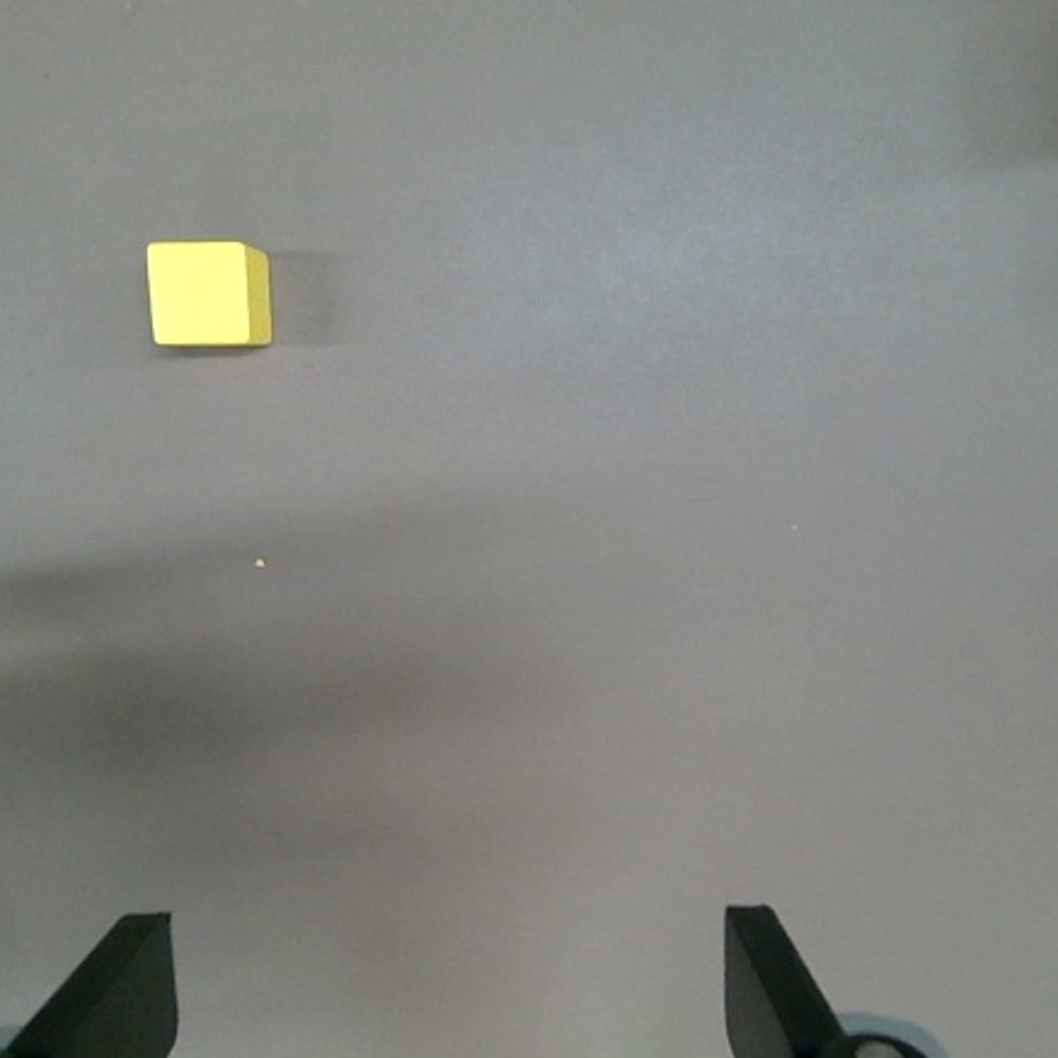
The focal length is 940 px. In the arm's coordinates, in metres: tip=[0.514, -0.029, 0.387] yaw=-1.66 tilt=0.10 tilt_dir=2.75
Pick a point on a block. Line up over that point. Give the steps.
Block: at (209, 291)
Going straight down, the gripper lands at: (506, 545)
Offset right in the image ≈ -0.146 m
Offset up in the image ≈ 0.140 m
Image right, in the arm's axes = (cos(yaw), sin(yaw)) = (cos(-1.66), sin(-1.66)) = (-0.089, -0.996)
Image up, in the arm's axes = (-sin(yaw), cos(yaw)) = (0.996, -0.089)
Move = offset right * image right + offset up * image up = -0.146 * (-0.089, -0.996) + 0.140 * (0.996, -0.089) = (0.152, 0.133) m
Goal = tip + move = (0.514, -0.029) + (0.152, 0.133) = (0.666, 0.104) m
Length of the move = sqrt(0.152^2 + 0.133^2) = 0.202 m
Already lined up (within 0.02 m)? 0.202 >= 0.02, so no
